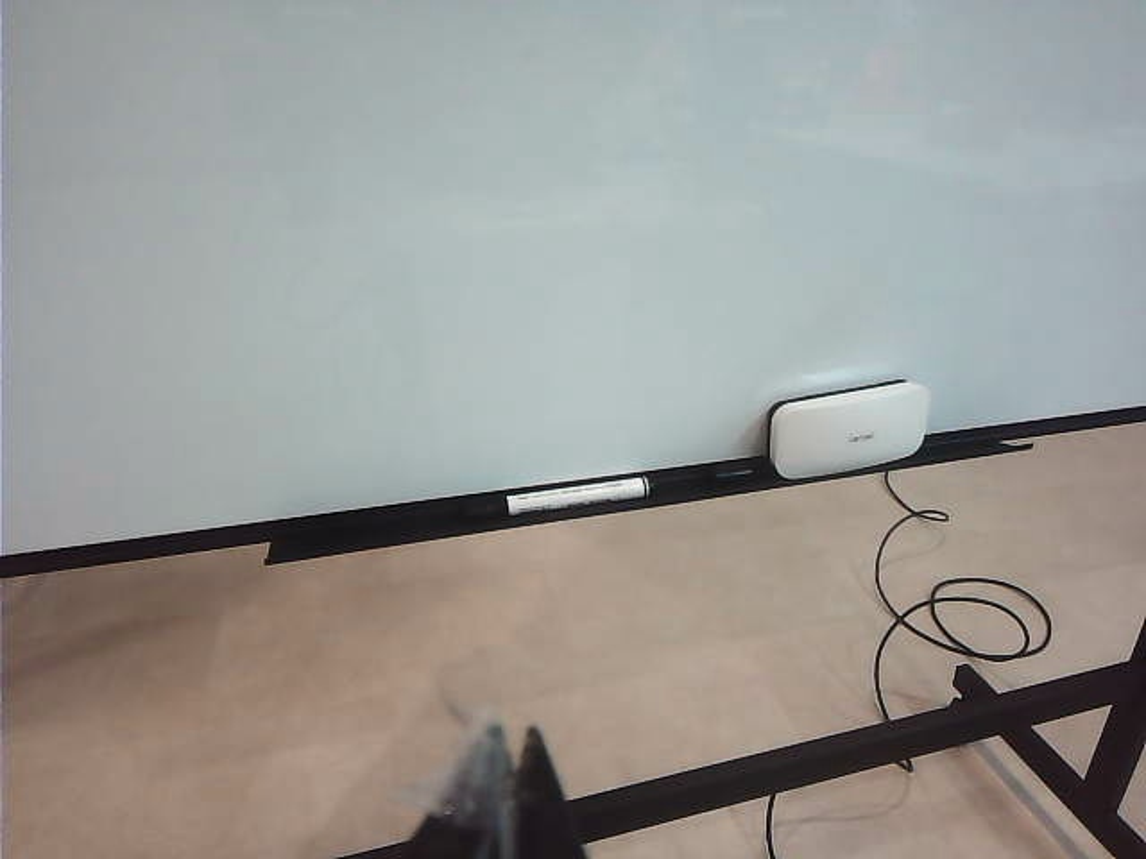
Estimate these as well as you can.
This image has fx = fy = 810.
Query: I want the one farther from the camera, the white eraser or the whiteboard.
Result: The white eraser.
Query: how big is the white eraser lengthwise
Answer in millimetres.
Result: Roughly 134 mm.
Query: is the white eraser thinner than 30 mm across
Answer yes or no.
Result: No.
